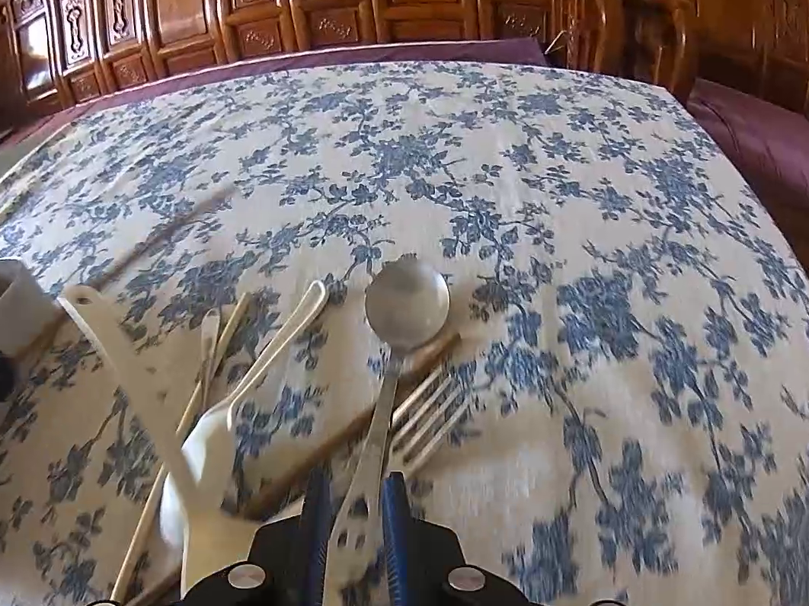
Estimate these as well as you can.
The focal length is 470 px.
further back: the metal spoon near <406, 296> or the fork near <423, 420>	The metal spoon
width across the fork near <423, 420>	2.5 cm
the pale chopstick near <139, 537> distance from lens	18.4 cm
